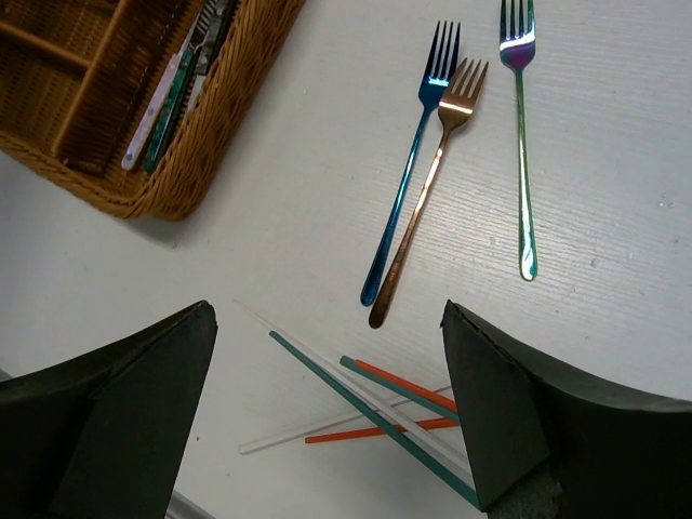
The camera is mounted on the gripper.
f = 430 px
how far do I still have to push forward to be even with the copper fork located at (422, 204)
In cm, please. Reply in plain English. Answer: In the gripper's forward direction, the gap from the tips to the copper fork located at (422, 204) measures 14.9 cm.
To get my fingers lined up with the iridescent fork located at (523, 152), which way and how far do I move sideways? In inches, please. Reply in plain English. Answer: Relative to the jaws, the side-to-side position of the iridescent fork located at (523, 152) is 5.1 in right.
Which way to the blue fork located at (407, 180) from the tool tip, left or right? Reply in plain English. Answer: Relative to my fingers, the blue fork located at (407, 180) is on my right.
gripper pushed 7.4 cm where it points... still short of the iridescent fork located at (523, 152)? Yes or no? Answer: yes
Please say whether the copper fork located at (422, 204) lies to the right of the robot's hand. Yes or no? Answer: yes
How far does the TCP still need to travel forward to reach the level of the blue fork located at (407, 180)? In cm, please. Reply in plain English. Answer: In the pointing direction, the distance still to close between the jaws and the blue fork located at (407, 180) is 16.8 cm.
